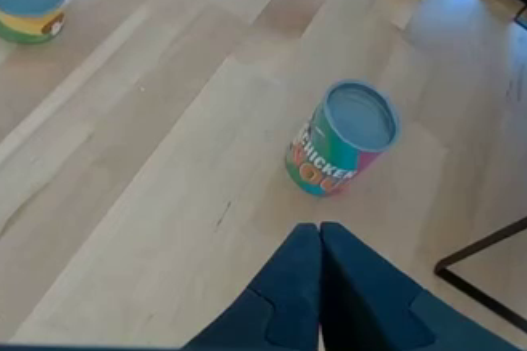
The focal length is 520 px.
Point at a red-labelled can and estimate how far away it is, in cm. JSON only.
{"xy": [341, 138], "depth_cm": 38.5}
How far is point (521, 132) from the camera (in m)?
0.582
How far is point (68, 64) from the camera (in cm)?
43.1
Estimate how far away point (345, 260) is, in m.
0.085
